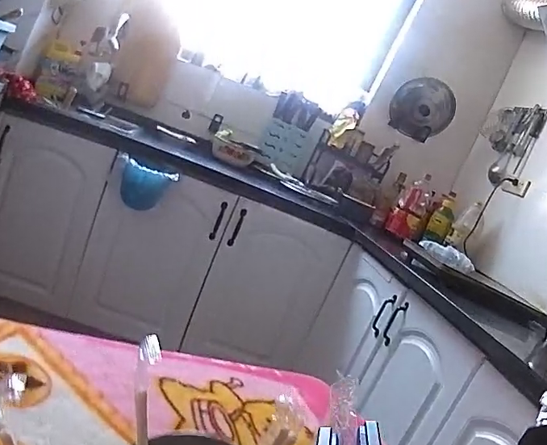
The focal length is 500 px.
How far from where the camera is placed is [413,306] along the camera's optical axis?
1.21 metres

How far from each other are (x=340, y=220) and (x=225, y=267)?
411 mm

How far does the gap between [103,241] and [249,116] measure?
33.89 inches

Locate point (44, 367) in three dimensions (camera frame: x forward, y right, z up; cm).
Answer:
(51.2, -26.7, -15.2)

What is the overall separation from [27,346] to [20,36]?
1.48m

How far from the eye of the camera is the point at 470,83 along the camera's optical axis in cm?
218.2

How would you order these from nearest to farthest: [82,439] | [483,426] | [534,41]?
[82,439]
[483,426]
[534,41]

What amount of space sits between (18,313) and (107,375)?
3.796 feet

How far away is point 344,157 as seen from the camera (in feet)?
6.83

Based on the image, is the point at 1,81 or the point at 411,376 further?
the point at 1,81

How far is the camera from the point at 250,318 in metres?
1.68

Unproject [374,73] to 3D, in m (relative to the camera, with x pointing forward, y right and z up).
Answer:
(2.226, 0.447, 0.710)

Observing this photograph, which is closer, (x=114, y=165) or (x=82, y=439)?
(x=82, y=439)

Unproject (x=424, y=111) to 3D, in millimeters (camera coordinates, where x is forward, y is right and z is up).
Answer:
(2148, 661, 519)

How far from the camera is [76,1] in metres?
1.71

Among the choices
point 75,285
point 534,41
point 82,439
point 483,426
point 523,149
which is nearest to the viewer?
point 82,439

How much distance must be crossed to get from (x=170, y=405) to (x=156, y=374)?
2.55 inches

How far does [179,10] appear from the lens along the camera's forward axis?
195.0 cm

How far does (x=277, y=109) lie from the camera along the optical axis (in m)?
2.09

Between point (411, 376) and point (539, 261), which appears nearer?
point (411, 376)

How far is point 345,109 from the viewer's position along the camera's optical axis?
7.071 feet

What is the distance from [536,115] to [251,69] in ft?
4.01

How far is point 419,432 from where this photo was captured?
3.202 ft
